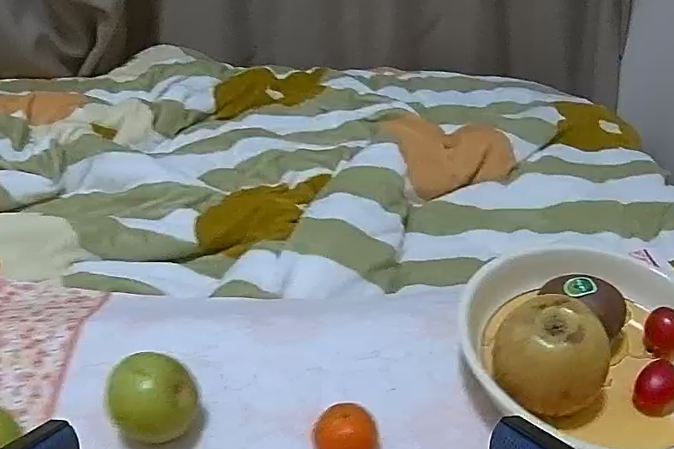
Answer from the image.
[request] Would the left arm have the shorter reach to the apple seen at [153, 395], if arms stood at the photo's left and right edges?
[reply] Yes
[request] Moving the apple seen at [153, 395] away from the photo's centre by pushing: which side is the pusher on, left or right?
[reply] Right
